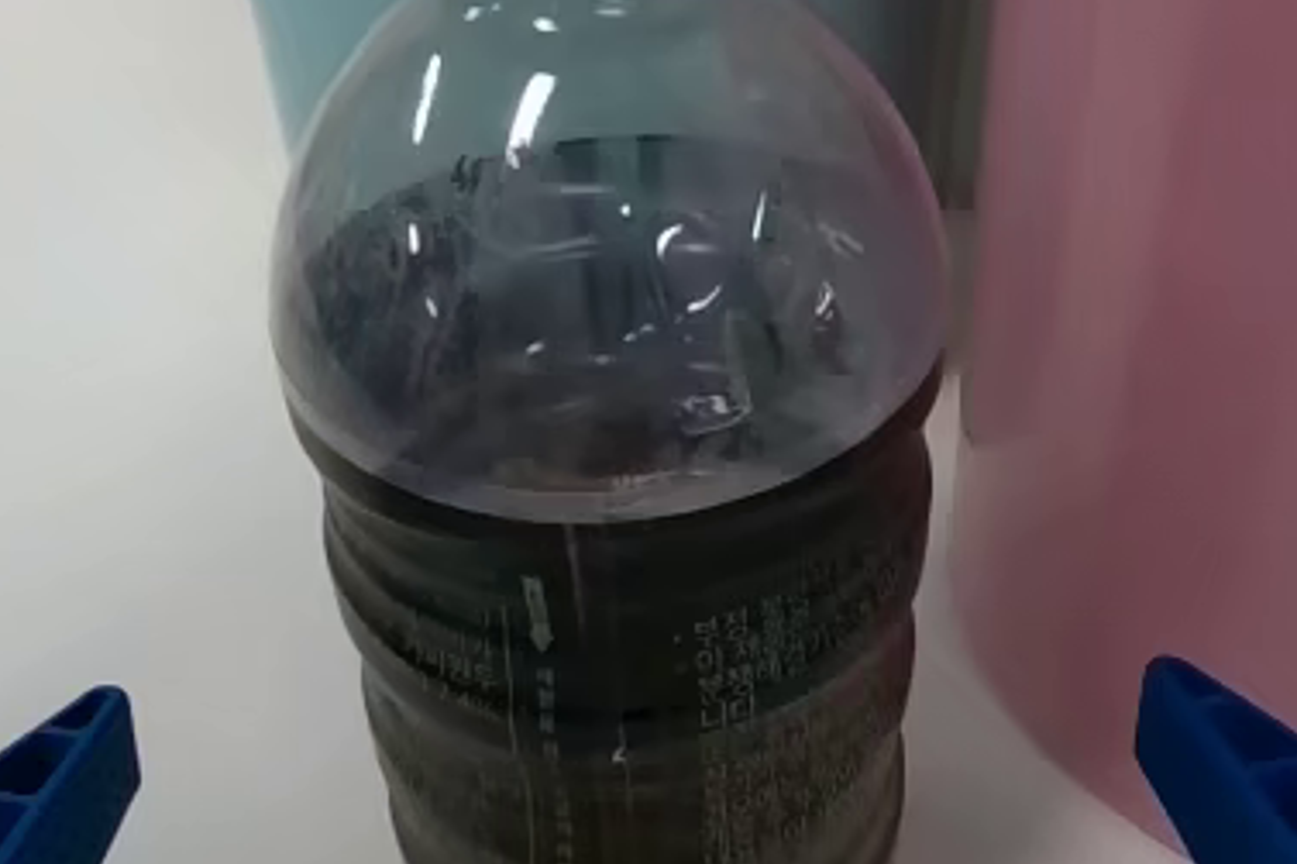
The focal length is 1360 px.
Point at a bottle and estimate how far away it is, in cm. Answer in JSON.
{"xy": [610, 356], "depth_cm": 11.3}
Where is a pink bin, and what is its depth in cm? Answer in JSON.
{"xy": [1226, 263], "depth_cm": 16.2}
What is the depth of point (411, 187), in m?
0.118
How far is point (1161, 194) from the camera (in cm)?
16.7
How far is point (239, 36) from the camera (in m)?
0.509
